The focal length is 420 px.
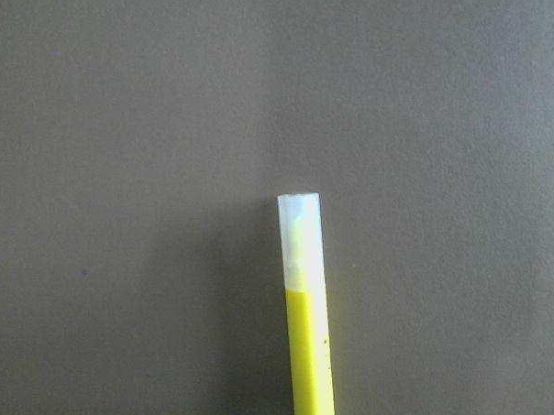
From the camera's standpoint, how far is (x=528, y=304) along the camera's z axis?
0.171 metres

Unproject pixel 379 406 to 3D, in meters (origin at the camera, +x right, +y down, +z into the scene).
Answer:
(0.042, 0.081, 0.173)

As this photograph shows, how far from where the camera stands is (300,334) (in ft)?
0.519

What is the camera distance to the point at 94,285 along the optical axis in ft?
0.554

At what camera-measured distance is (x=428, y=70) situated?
0.537 feet

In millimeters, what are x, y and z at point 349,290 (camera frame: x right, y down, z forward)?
(29, 33, 169)

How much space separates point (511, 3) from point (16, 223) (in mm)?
210

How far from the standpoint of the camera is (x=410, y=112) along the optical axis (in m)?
0.165

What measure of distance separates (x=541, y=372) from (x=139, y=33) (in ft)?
0.690

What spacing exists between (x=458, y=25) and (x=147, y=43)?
0.120 meters

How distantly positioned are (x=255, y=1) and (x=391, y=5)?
52 mm

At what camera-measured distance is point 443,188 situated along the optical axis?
0.548 ft

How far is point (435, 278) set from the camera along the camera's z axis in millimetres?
169

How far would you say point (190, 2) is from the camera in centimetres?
16.1

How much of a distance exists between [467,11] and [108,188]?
155 mm

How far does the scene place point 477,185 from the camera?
0.548 ft

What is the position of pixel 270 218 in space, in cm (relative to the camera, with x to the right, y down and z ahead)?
(-0.3, 0.4, 16.7)

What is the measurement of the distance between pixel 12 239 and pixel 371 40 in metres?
0.160
